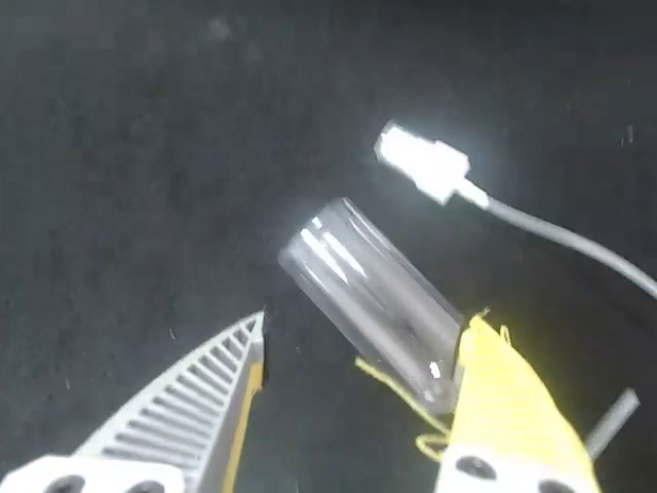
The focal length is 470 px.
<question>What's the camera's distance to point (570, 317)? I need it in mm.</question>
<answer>Around 220 mm.</answer>
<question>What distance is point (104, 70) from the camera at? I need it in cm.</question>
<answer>The camera is 25.0 cm from point (104, 70).</answer>
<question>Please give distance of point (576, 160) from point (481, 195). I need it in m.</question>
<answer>Roughly 0.053 m.</answer>
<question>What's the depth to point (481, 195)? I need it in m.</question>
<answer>Roughly 0.234 m from the viewpoint.</answer>
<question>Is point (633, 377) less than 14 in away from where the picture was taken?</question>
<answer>yes</answer>
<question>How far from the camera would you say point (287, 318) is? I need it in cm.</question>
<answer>I'd estimate 22.0 cm.</answer>
